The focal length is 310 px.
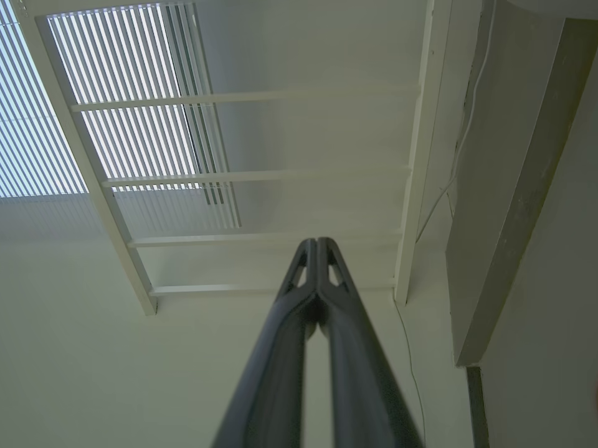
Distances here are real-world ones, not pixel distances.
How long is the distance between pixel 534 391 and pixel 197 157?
1.090 metres

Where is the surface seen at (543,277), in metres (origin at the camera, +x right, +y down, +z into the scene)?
(0.546, 0.119, 0.651)

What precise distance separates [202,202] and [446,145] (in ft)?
2.752

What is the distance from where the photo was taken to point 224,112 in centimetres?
95.6

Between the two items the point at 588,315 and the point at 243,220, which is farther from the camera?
the point at 243,220

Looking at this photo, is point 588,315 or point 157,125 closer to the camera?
point 588,315

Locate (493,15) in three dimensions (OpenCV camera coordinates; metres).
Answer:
(0.453, -0.488, 0.673)

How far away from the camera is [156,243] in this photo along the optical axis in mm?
919

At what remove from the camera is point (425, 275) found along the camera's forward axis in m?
1.018

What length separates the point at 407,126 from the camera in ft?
3.137

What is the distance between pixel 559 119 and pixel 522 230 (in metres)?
0.252

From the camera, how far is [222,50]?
34.23 inches

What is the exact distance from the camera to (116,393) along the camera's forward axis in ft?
3.315

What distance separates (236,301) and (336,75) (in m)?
0.811

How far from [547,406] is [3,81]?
1785 millimetres

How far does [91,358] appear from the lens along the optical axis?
3.461ft

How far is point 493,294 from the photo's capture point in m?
0.785

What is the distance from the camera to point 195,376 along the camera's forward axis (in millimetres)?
1010

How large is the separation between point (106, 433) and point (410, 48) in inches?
59.96

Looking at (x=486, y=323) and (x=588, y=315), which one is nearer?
(x=588, y=315)

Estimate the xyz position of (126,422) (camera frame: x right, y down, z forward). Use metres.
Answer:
(-0.563, 0.650, 0.979)

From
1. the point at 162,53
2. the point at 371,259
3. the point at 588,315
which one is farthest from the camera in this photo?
the point at 371,259

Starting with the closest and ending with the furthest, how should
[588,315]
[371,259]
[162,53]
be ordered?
[588,315] < [162,53] < [371,259]
